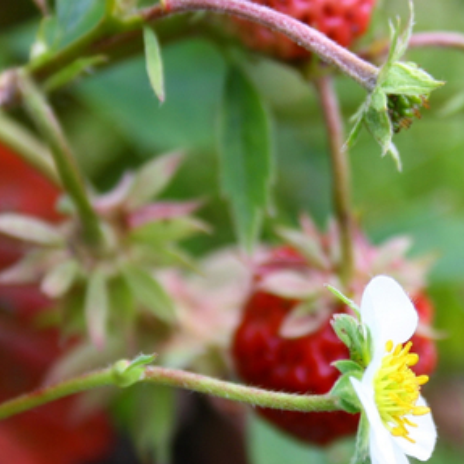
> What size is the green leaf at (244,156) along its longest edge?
Around 14 mm long.
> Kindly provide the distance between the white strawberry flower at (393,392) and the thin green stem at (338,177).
Best guess: 20 mm.
